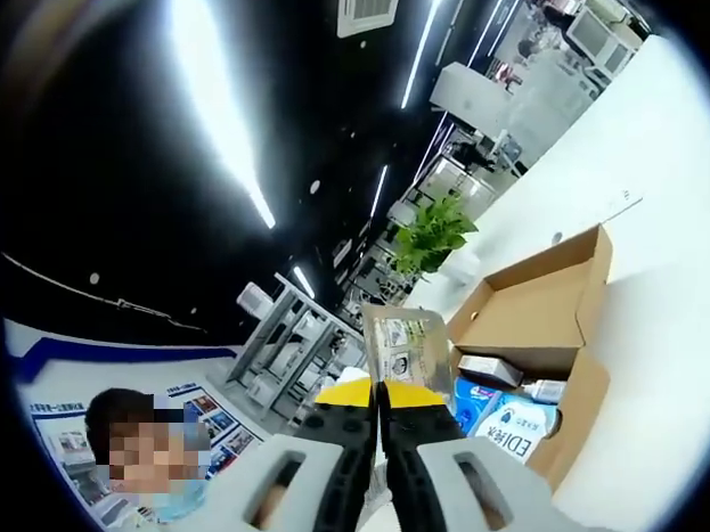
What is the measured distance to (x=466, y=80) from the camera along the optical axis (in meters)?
3.268

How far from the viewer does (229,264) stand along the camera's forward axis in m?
2.712

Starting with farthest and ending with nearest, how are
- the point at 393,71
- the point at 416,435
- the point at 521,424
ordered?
the point at 393,71 → the point at 521,424 → the point at 416,435

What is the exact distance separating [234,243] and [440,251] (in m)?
2.497

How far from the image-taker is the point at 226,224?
228.1cm

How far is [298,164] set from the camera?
8.732 feet

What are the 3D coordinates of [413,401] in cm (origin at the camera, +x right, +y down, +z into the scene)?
(2.2, 5.4, 8.2)

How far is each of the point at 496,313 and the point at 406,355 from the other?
30.7 centimetres

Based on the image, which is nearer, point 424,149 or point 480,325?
point 480,325

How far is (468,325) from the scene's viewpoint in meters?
0.410

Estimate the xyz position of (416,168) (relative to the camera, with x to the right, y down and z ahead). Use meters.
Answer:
(1.389, -2.273, 5.081)

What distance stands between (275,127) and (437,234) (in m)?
2.003

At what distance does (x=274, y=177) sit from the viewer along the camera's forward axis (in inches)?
96.60

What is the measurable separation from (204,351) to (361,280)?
3707 mm

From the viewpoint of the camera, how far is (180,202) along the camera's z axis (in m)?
1.598

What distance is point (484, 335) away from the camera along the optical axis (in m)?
0.330

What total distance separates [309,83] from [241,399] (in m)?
3.311

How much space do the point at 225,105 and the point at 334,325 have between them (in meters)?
2.245

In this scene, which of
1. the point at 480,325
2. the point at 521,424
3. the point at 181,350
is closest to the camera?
the point at 521,424

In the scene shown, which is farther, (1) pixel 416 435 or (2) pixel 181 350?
(2) pixel 181 350

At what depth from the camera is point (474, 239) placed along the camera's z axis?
1103mm

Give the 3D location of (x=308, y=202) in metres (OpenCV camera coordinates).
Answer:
(-0.697, -0.945, 3.426)

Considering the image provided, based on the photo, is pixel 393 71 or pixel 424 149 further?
pixel 424 149
